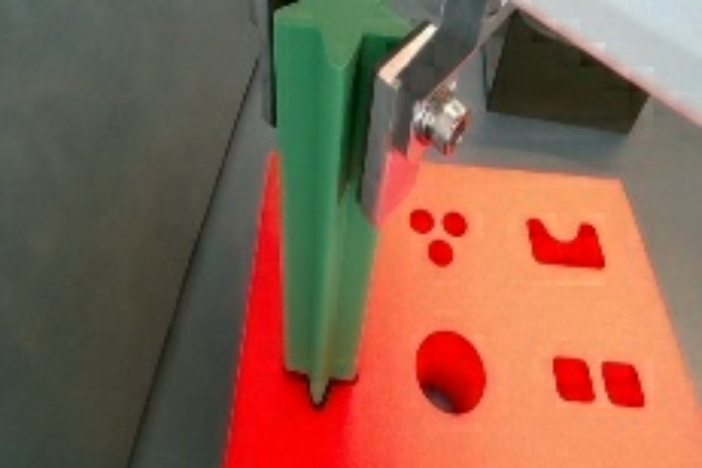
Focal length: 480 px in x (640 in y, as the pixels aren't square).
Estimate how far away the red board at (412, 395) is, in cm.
23.8
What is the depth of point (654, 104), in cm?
41.4
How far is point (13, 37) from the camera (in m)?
0.268
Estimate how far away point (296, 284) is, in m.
0.174
